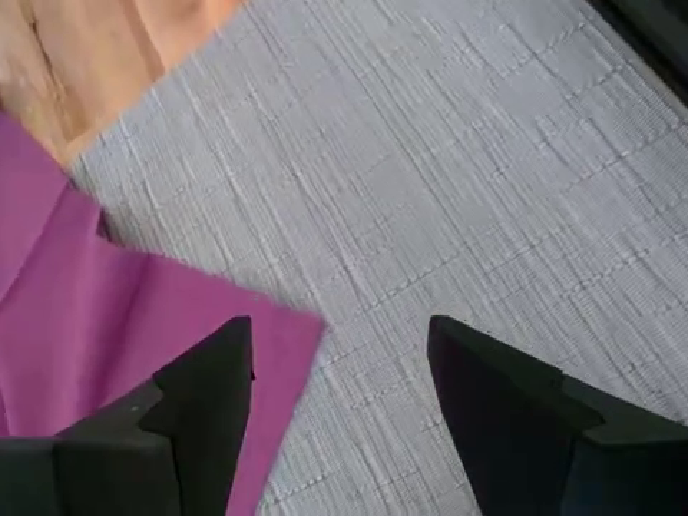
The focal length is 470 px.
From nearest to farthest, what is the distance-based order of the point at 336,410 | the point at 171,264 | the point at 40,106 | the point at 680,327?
the point at 680,327, the point at 336,410, the point at 171,264, the point at 40,106

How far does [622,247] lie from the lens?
18.4 cm

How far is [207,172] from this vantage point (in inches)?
9.94

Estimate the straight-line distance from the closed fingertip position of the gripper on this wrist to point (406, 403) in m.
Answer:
0.105

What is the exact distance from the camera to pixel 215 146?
25.3cm

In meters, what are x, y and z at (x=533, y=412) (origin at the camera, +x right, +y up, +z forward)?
(0.027, -0.022, 0.070)

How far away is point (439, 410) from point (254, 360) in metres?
0.089

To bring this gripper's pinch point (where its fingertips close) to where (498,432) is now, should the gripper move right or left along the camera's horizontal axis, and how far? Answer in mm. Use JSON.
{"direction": "right", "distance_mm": 25}

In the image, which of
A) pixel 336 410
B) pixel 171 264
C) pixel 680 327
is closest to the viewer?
pixel 680 327

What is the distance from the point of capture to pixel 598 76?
0.194m

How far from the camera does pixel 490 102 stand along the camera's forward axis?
0.207m

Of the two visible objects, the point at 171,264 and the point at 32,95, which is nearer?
the point at 171,264

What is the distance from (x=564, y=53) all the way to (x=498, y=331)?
11.8cm

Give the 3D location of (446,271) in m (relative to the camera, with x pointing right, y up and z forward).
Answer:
(0.043, -0.006, 0.204)

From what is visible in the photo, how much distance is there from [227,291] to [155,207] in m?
0.072

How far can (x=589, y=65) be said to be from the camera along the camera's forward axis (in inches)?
7.72

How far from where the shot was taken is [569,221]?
0.191m

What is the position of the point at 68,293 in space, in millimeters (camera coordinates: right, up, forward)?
(-171, -22, 272)

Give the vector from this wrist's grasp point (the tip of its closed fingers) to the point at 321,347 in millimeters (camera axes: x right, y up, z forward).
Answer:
(-11, -23, 108)

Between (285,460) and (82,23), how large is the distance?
31.4 cm

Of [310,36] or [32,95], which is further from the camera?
[32,95]

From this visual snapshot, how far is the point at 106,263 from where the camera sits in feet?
0.839

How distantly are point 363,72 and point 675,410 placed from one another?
7.40 inches

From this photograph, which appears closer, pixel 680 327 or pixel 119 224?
pixel 680 327

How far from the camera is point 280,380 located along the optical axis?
220 mm

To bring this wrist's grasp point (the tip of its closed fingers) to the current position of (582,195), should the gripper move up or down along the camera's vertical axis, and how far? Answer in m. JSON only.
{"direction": "up", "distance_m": 0.043}

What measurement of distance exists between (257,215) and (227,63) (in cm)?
9.3
